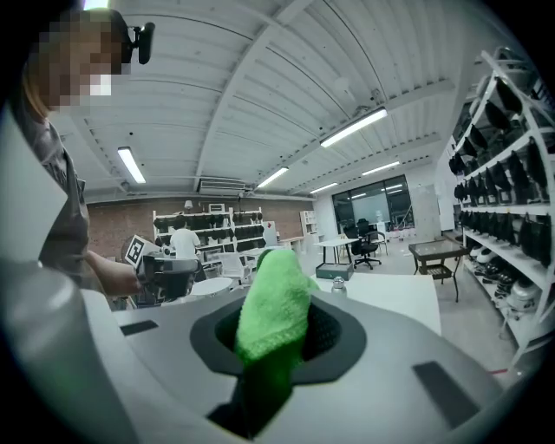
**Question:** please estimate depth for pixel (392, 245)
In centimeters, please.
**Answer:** The depth is 363.8 centimeters.

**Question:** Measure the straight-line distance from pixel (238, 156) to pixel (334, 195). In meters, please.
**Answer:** Best guess: 4.326 meters.

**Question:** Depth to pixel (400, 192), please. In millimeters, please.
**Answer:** About 3737 millimeters.

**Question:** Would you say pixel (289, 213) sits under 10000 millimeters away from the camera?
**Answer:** yes

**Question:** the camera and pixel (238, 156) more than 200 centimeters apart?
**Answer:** yes

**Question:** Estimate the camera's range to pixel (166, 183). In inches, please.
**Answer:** I'd estimate 114.9 inches.

